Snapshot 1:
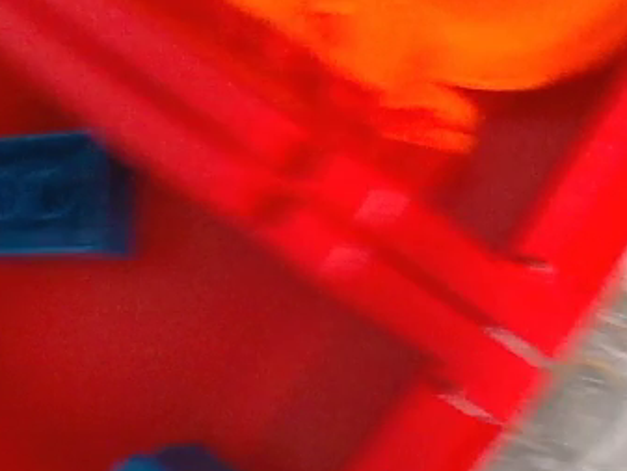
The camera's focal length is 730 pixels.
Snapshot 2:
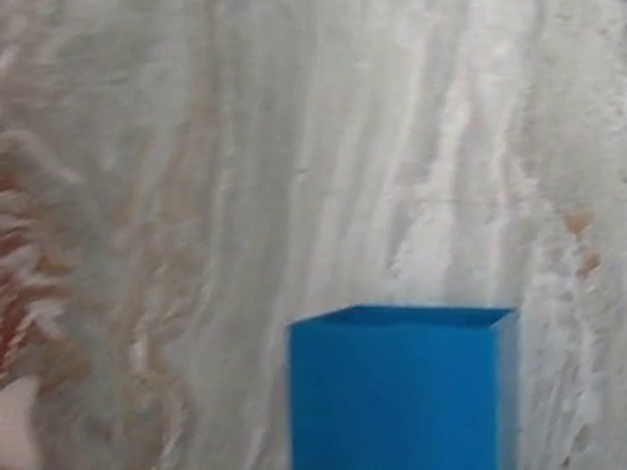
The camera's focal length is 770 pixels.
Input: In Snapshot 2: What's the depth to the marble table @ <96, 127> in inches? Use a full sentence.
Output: Relative to the camera, the marble table @ <96, 127> sits at a depth of 6.6 in.
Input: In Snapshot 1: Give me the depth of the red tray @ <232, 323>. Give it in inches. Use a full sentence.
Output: Seen from the camera, the red tray @ <232, 323> lies at a depth of 8.0 in.
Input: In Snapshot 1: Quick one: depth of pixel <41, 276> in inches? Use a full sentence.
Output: In camera coordinates, pixel <41, 276> has a depth of 8.7 in.
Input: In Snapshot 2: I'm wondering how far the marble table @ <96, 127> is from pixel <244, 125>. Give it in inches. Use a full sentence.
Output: A straight line from pixel <244, 125> to the marble table @ <96, 127> would be 1.3 in long.
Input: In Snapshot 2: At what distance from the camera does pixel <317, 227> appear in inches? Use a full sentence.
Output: Seen from the camera, pixel <317, 227> lies at a depth of 5.9 in.
